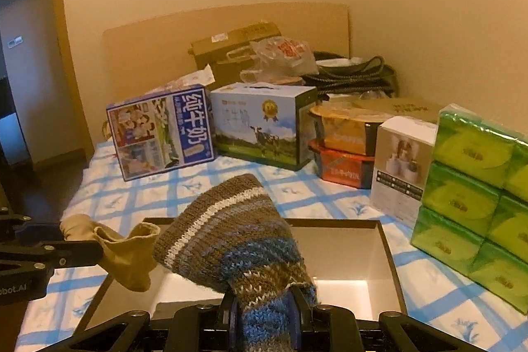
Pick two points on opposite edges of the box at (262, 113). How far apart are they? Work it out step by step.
Real size ~ 21.6 cm
Edges: (259, 162), (265, 83)
Size in pixels = sqrt((265 - 259)**2 + (162 - 83)**2) = 79 px
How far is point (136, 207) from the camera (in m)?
0.693
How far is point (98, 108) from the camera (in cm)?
141.9
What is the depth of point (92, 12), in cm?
112.7
